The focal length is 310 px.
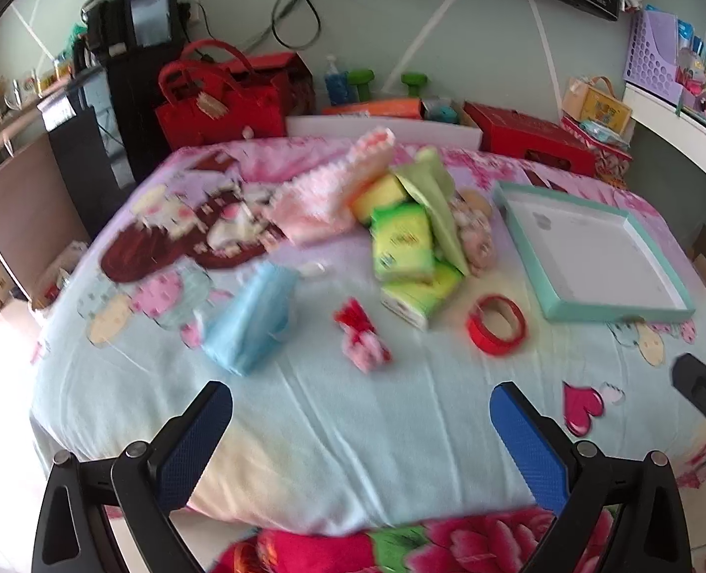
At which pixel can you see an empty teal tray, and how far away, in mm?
(609, 310), 229 mm

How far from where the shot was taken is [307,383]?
0.21m

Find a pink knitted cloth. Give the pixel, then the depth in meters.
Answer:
(333, 186), 0.268 meters

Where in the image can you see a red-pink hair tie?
[362, 335]

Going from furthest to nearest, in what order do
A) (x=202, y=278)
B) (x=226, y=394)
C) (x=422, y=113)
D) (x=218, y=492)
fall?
1. (x=422, y=113)
2. (x=202, y=278)
3. (x=218, y=492)
4. (x=226, y=394)

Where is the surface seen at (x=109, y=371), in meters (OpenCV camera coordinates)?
(-0.222, 0.074, 0.204)

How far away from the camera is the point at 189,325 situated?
0.810ft

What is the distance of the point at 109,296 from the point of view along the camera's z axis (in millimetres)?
256

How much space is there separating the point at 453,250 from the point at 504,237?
128 mm

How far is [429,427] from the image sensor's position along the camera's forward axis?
0.19 meters

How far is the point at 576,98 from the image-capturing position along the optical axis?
59.1cm

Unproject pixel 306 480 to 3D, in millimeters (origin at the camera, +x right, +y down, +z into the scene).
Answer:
(-30, 123, 165)

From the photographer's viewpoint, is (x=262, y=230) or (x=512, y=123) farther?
(x=512, y=123)

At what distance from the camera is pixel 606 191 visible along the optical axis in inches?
18.48

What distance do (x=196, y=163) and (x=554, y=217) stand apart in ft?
1.91

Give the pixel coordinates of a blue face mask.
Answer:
[253, 320]

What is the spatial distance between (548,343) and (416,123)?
0.49 meters

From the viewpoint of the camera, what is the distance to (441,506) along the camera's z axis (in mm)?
150

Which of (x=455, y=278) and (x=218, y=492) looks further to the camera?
(x=455, y=278)

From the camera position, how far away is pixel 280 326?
0.746ft

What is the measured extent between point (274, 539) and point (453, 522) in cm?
11.7
